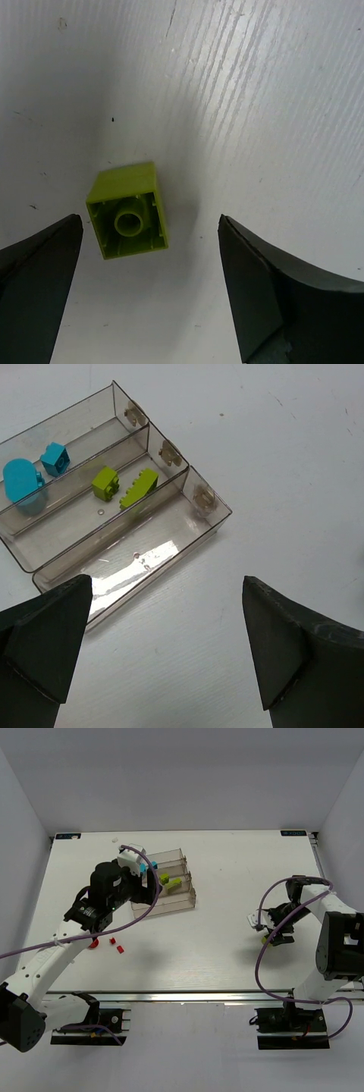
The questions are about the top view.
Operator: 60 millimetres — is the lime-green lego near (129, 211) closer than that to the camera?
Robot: No.
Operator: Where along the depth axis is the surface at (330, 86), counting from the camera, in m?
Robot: Roughly 0.162 metres.
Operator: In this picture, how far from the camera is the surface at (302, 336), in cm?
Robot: Roughly 6.5 centimetres.
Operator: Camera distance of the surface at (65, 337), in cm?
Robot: Roughly 21.0 centimetres.
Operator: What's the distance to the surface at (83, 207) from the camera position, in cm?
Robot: Roughly 17.3 centimetres.
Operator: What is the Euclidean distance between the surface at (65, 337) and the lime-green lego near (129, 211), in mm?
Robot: Roughly 143 millimetres.
